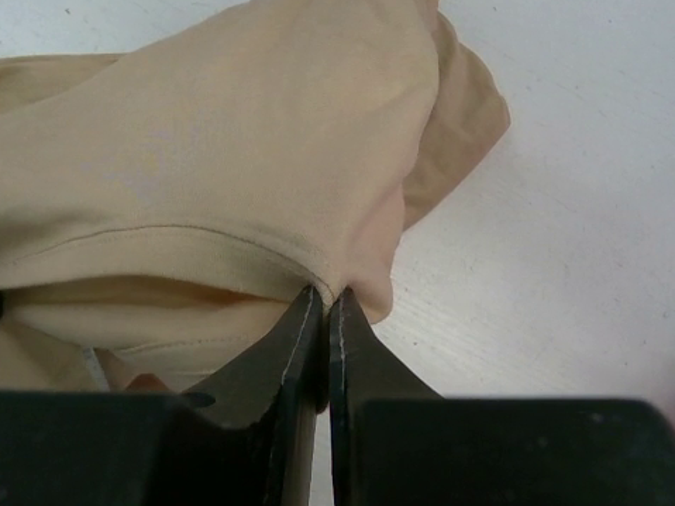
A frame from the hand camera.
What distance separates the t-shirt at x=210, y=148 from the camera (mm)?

214 millimetres from the camera.

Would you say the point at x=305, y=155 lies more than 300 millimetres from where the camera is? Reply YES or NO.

NO.

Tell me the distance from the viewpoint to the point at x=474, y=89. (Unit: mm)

I'd say 311 millimetres.

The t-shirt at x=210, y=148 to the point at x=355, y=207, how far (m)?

It's about 0.065 metres.

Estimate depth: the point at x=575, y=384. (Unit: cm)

Approximately 30.9 centimetres.

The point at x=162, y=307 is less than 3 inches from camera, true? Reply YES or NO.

NO.

